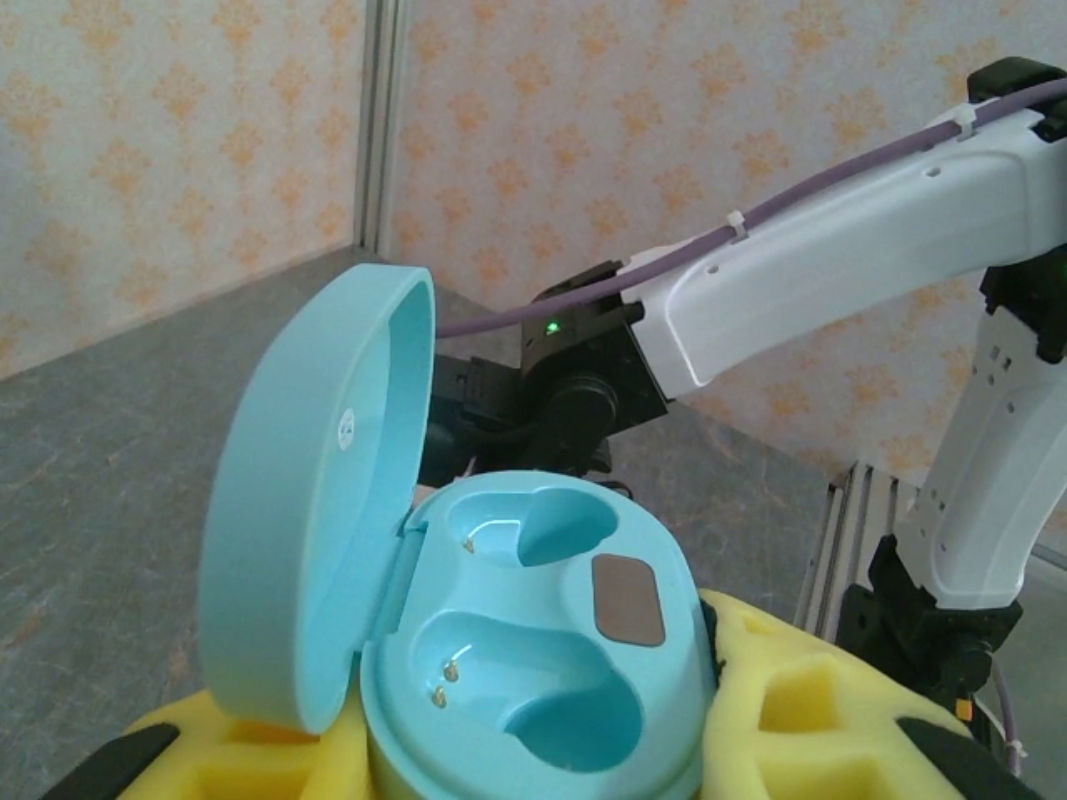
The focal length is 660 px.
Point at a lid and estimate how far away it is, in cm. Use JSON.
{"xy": [317, 475], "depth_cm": 5.4}
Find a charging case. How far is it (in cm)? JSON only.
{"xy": [512, 624], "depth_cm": 7.5}
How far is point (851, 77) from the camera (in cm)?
61.3
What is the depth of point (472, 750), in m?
0.06
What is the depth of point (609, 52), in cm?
70.4
